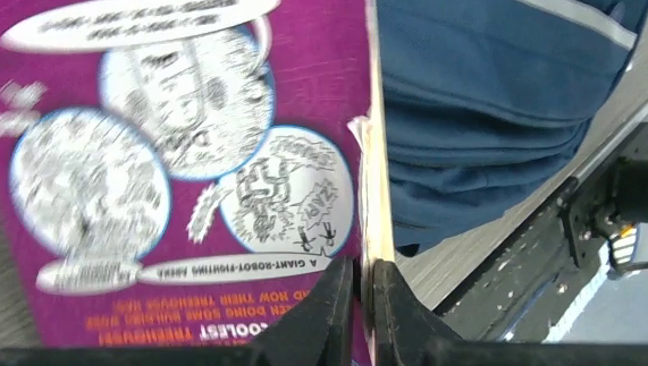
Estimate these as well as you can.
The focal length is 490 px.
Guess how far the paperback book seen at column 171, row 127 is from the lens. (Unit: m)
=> 0.147 meters
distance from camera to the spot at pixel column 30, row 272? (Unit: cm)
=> 16.0 centimeters
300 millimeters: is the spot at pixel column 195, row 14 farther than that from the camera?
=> no
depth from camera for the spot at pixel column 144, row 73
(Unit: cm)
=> 14.5 centimeters
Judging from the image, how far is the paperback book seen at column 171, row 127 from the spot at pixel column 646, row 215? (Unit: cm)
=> 45.7 centimeters
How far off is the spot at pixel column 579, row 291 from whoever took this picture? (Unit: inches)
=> 17.7 inches
